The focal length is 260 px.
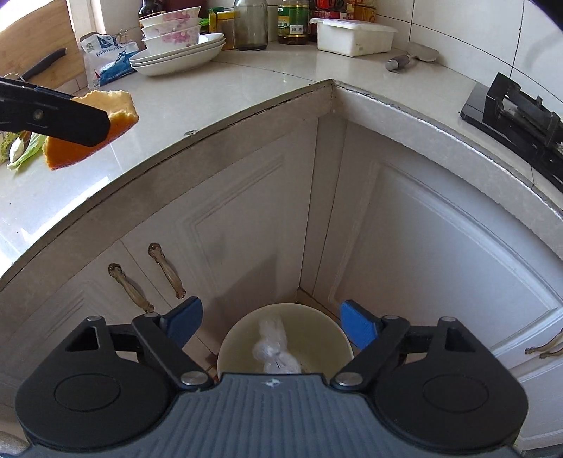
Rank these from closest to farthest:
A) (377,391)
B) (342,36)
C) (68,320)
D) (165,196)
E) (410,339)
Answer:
1. (377,391)
2. (410,339)
3. (165,196)
4. (68,320)
5. (342,36)

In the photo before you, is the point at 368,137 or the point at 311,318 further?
the point at 311,318

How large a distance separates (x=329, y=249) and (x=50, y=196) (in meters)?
0.60

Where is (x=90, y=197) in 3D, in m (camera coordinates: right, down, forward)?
(-0.144, -0.036, 0.168)

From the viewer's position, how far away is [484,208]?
0.932ft

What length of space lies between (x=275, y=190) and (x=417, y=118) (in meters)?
0.28

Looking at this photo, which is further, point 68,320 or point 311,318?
point 311,318

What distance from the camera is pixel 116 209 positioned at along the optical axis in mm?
191

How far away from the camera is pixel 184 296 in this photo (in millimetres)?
417

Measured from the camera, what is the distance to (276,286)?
75.0 cm

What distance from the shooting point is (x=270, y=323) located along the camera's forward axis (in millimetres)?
525

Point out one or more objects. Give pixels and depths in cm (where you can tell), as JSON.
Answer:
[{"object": "crumpled plastic bag", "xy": [274, 348]}, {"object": "round bin", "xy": [316, 321], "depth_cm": 49.3}]

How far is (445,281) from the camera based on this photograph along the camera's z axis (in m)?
0.42

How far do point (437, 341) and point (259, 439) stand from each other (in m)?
0.06

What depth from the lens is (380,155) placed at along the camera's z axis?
15.22 inches

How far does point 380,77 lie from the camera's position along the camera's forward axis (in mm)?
329

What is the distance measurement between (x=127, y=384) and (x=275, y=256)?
0.58 metres

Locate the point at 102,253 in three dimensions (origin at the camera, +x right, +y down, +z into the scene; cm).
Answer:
(-20.2, 1.4, 26.4)
